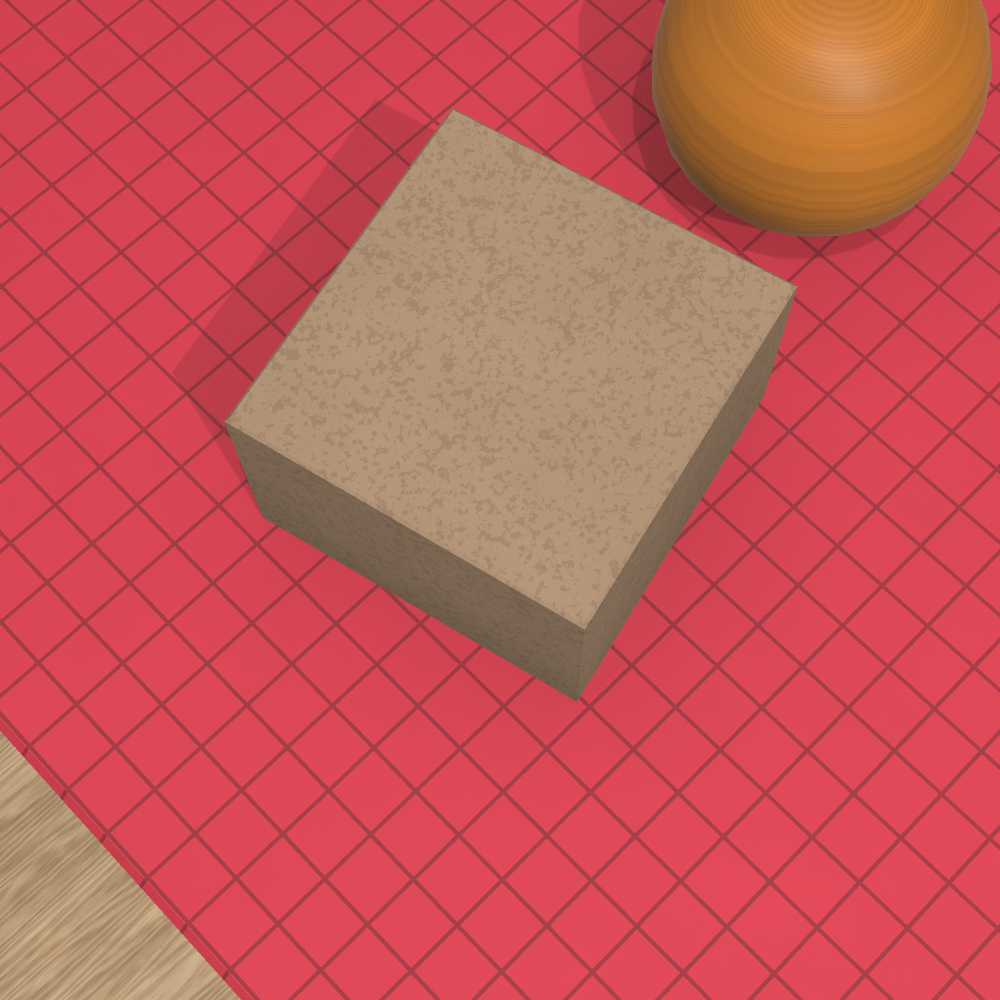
**What's the camera depth reading for the box at (511, 398)? I need it in cm.**
It's roughly 37.4 cm from the lens.

**I'd like the distance from the camera to the point at (634, 323). I need it in cm.**
About 38.0 cm from the camera.

**What's the depth of the point at (687, 972) in this frame? I need it in cm.**
Estimated at 38.9 cm.

**How far from the camera would you say the point at (800, 651) is? I need it in cm.**
41.5 cm.

